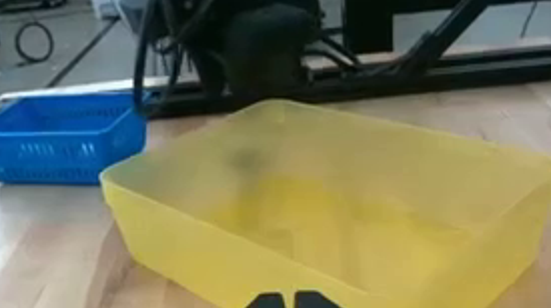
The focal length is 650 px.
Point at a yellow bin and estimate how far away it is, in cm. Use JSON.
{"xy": [375, 213], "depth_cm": 49.8}
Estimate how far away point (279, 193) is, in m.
0.543
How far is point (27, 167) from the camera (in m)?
0.609
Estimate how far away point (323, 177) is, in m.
0.536
